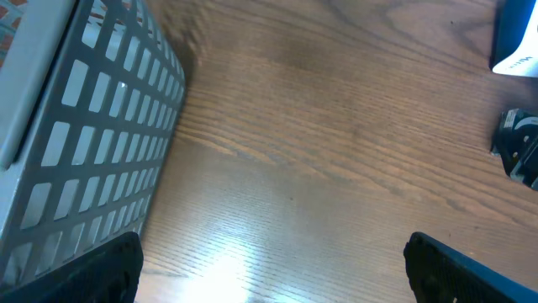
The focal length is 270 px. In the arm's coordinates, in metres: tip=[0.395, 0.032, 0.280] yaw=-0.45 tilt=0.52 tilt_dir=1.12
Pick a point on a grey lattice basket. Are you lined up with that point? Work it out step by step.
Grey lattice basket: at (92, 78)
Spot straight below the gripper: (269, 189)
Gap right in the picture ≈ -0.112 m
Gap up in the picture ≈ 0.083 m
Picture right, in the arm's axes = (cos(yaw), sin(yaw)) = (cos(-0.45), sin(-0.45)) = (0.900, -0.435)
Picture up, in the arm's axes = (-sin(yaw), cos(yaw)) = (0.435, 0.900)
Move = gap right · picture right + gap up · picture up = -0.112 · (0.900, -0.435) + 0.083 · (0.435, 0.900) = (-0.065, 0.123) m
New position = tip + move = (0.395, 0.032) + (-0.065, 0.123) = (0.330, 0.155) m
Length of the move = √((-0.065)² + 0.123²) = 0.139 m
Lined up (within 0.02 m)? 0.139 ≥ 0.02, so no
